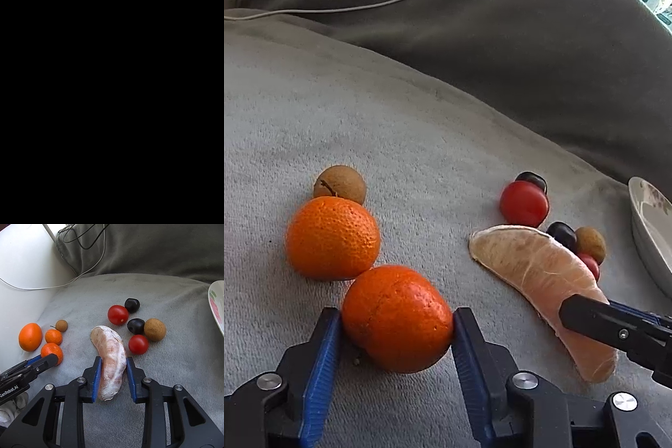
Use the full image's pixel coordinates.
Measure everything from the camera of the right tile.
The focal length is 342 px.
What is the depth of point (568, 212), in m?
0.254
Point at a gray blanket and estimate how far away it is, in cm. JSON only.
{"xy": [237, 127], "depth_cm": 16.7}
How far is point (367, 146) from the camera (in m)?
0.199
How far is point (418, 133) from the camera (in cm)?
22.8
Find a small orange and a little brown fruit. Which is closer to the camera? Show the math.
Small orange: pixel (396, 317), depth ≈ 10.7 cm
Little brown fruit: pixel (340, 183), depth ≈ 14.8 cm
Depths: 10.7 < 14.8
Closer to the camera: small orange
